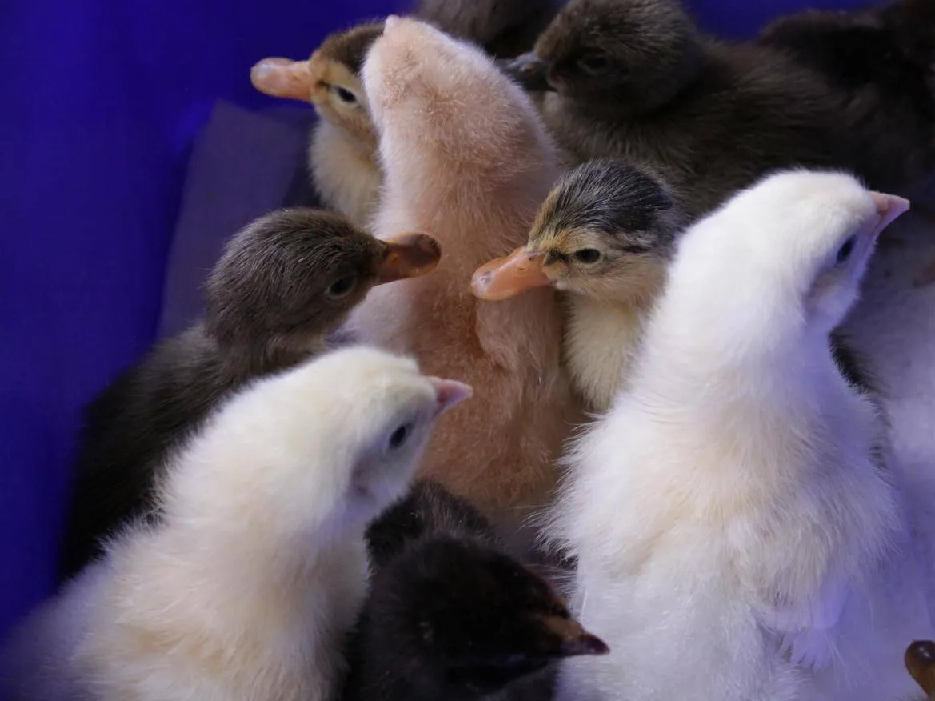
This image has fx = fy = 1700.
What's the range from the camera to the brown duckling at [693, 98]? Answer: 15.0 in
